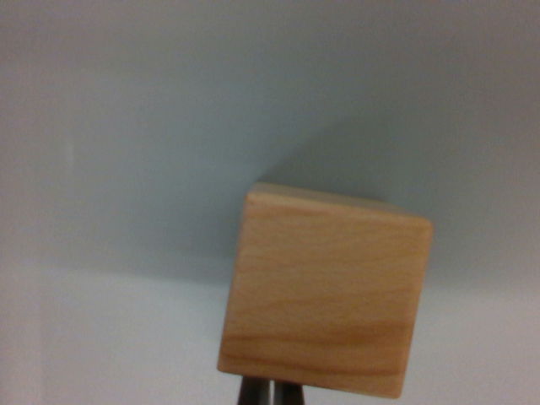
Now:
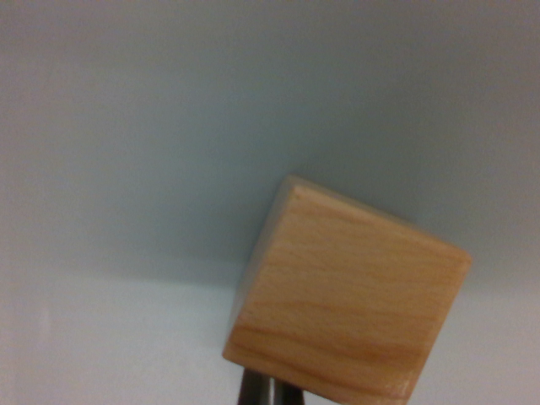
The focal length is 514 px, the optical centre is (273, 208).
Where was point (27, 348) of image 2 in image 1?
[44, 170]
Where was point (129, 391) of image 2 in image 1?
[148, 216]
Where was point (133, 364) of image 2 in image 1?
[152, 188]
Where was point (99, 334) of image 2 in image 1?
[118, 156]
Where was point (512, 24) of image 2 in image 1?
out of view
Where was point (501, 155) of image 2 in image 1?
out of view
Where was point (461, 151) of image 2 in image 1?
out of view
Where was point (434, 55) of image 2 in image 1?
out of view
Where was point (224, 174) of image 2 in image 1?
out of view
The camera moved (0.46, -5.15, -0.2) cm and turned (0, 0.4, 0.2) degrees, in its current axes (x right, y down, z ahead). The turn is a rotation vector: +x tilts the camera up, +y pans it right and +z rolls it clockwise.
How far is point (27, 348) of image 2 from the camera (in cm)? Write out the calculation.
Match in image 1: (44, 170)
Lens distortion: small
Corrected for the turn = (44, 170) rotated by (0, -0.4, -0.2) degrees = (40, 171)
Parallax in y = 171 - 348 = -177 px
Pixels from centre = 171 - 208 = -37 px
Depth = (focal length * move down - pixels from centre * move ahead) / parallax = (514 * (-5.15) - (-37) * (-0.2)) / (-177) = (-2647.1 - 7.4) / (-177) = -2654.5 / (-177) = 15.0 cm
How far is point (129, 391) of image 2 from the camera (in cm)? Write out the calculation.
Match in image 1: (148, 216)
Lens distortion: small
Corrected for the turn = (148, 216) rotated by (0, -0.4, -0.2) degrees = (144, 216)
Parallax in y = 216 - 391 = -175 px
Pixels from centre = 216 - 208 = 8 px
Depth = (focal length * move down - pixels from centre * move ahead) / parallax = (514 * (-5.15) - 8 * (-0.2)) / (-175) = (-2647.1 - (-1.6)) / (-175) = -2645.5 / (-175) = 15.1 cm
